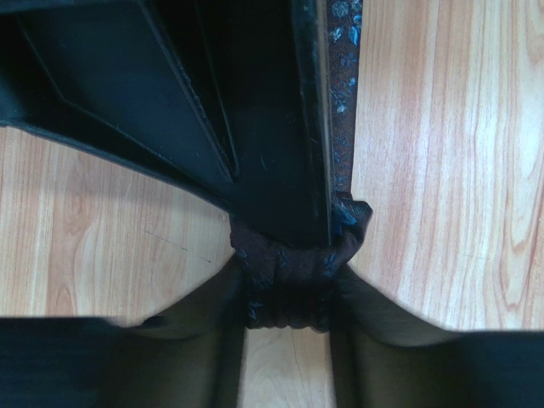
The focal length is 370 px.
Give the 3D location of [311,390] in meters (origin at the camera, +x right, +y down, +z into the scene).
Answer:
(0.017, 0.080, 0.155)

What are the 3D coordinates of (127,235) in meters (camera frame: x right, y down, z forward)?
(-0.062, 0.014, 0.162)

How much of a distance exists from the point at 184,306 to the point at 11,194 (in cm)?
13.0

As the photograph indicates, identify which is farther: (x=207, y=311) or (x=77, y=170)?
(x=77, y=170)

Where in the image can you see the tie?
(298,272)

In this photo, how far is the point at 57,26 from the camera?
6.6cm

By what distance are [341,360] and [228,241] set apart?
78 millimetres

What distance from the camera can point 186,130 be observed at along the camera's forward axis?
0.255 ft

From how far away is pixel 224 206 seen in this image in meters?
0.097

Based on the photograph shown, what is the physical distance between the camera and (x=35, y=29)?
0.068 meters

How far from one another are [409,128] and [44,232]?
0.538 ft

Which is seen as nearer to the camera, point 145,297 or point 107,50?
point 107,50

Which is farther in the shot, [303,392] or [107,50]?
[303,392]

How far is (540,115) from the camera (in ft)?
0.467

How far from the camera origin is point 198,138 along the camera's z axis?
3.11 inches

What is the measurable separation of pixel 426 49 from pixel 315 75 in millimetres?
111

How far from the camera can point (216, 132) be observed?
7.7 cm

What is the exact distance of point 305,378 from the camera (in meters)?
0.155
